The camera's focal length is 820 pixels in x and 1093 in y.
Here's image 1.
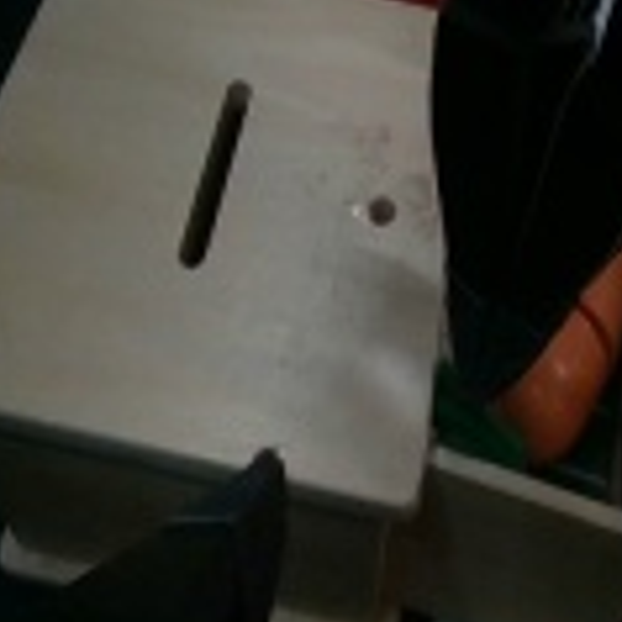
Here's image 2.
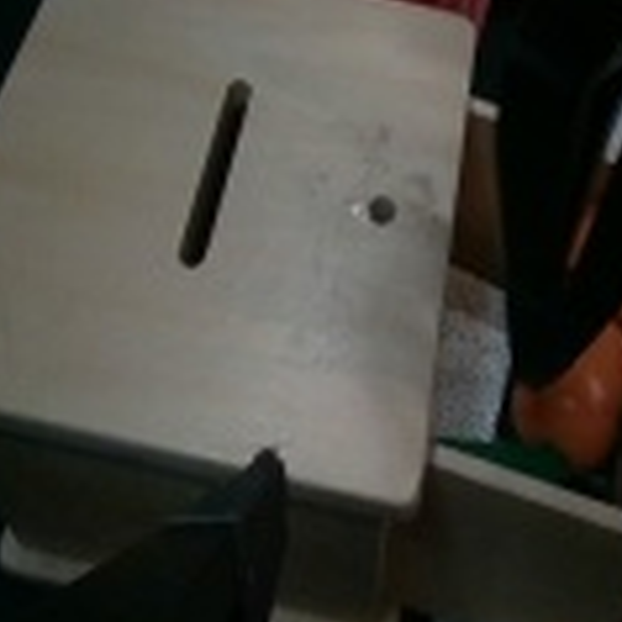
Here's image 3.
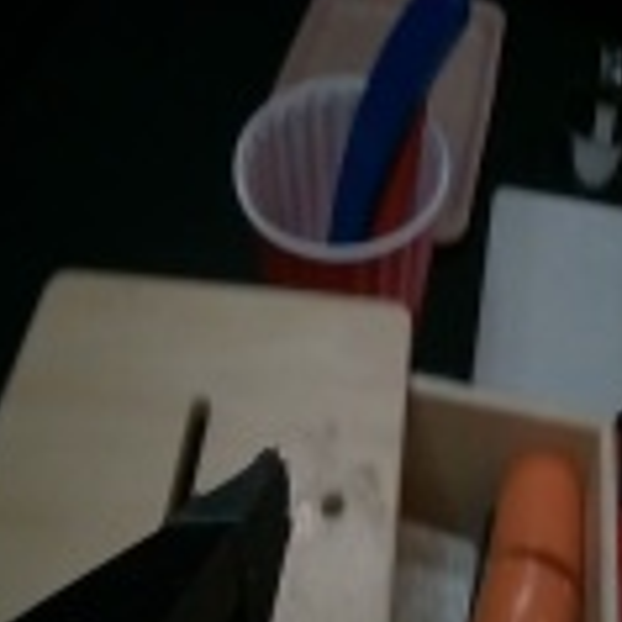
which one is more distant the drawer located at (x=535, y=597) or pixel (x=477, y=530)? pixel (x=477, y=530)
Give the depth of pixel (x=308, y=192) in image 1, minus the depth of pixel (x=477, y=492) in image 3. -87 mm
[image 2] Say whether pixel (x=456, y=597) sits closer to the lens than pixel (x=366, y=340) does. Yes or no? no
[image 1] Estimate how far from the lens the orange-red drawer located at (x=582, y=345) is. ~271 mm
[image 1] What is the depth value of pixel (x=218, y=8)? ~302 mm
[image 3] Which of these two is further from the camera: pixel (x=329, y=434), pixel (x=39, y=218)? pixel (x=39, y=218)
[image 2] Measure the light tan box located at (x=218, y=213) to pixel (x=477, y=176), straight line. ~106 mm
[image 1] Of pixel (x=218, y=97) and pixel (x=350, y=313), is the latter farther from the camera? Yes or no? no
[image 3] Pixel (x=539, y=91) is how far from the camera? ~599 mm
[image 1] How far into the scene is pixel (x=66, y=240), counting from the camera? ~256 mm
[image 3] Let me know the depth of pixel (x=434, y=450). ~342 mm
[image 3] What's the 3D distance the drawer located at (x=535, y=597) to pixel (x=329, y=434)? ~87 mm
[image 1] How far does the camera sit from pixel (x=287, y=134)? ~274 mm
